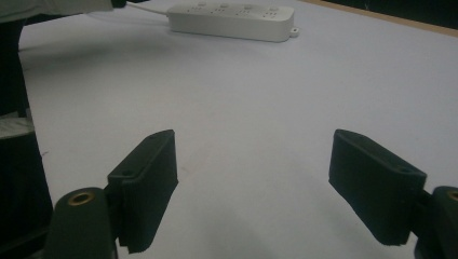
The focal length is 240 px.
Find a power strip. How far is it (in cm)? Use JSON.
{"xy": [252, 22], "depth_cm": 33.8}
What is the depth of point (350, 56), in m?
0.30
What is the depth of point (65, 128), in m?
0.22
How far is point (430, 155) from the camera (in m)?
0.18
